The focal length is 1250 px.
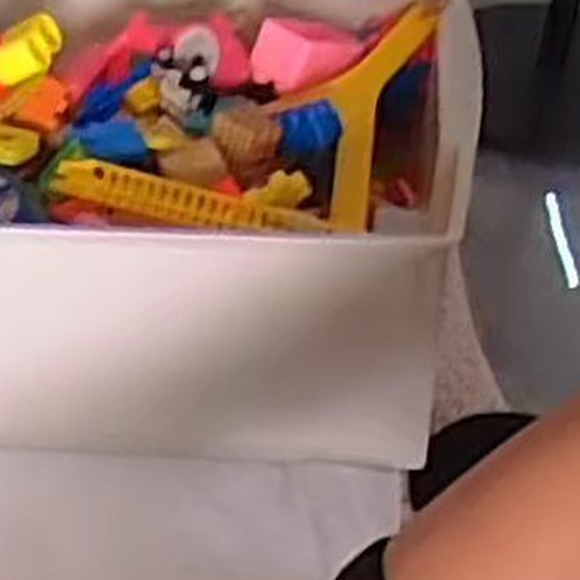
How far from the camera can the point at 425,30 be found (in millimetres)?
791

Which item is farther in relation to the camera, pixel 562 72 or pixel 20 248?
pixel 562 72

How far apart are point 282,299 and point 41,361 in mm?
146

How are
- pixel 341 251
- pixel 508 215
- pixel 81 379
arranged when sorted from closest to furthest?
pixel 341 251 < pixel 81 379 < pixel 508 215

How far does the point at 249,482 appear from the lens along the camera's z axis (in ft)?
2.324

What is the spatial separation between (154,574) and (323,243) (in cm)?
20.8

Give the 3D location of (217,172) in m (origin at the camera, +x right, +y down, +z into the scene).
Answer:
(-0.040, -0.063, 0.677)

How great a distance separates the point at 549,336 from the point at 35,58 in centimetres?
89.7

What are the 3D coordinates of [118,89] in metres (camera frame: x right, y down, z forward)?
(-0.102, -0.120, 0.743)

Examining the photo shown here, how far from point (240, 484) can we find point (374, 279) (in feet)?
0.552

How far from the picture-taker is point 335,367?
0.658 meters

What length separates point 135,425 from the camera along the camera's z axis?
2.316ft

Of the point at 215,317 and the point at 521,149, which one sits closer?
the point at 215,317

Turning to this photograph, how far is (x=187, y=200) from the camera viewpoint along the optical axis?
66.3 cm

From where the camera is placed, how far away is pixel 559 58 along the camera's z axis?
162.6cm

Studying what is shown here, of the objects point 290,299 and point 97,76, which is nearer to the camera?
point 290,299

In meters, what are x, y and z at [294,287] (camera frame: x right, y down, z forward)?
(0.002, -0.001, 0.613)

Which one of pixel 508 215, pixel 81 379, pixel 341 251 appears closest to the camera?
pixel 341 251

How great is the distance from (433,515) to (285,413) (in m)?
0.278

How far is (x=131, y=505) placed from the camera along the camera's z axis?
0.696 meters

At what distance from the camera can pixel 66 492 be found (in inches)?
27.65

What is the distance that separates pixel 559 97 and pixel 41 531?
111.0cm

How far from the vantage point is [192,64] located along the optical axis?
0.753 m
